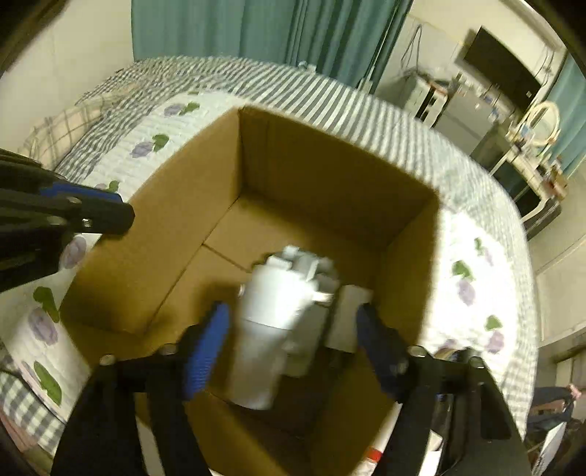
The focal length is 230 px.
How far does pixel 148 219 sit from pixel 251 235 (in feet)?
0.359

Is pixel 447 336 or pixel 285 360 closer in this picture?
pixel 285 360

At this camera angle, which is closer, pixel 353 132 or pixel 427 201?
pixel 427 201

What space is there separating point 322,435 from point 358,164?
8.72 inches

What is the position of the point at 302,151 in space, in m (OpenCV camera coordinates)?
(0.008, -0.079, 0.180)

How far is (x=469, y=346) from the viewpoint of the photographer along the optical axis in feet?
0.647

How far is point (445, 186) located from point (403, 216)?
0.787 ft

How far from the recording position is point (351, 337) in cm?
16.8

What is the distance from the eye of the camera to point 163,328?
0.180 metres

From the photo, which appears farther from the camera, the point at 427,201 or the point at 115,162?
the point at 115,162

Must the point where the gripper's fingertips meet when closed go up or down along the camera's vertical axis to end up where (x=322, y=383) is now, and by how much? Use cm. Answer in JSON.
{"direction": "down", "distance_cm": 9.1}

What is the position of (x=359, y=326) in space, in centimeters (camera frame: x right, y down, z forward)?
(3.2, 4.0, 10.0)

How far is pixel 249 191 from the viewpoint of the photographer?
0.826 ft

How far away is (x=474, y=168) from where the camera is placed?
15.26 inches

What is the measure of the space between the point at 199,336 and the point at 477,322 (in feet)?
1.094

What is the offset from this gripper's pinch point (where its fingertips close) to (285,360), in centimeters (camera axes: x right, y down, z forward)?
(-0.7, 5.7, 3.3)

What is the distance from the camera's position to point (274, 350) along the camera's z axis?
0.157m

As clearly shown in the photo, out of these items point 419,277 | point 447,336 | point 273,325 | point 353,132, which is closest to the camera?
point 419,277

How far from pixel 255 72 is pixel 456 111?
4.943ft

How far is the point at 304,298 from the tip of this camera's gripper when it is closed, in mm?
44

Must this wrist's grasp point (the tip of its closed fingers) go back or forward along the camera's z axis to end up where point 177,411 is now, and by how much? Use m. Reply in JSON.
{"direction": "back", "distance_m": 0.085}

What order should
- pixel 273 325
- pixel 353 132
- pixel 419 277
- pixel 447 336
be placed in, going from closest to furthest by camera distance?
pixel 419 277 < pixel 273 325 < pixel 447 336 < pixel 353 132

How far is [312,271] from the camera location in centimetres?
18.5

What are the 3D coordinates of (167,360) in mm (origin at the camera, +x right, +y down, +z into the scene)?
(-46, 43, 64)

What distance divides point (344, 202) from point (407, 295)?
10.5 cm

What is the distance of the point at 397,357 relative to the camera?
0.226ft

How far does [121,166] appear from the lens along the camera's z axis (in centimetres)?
23.1
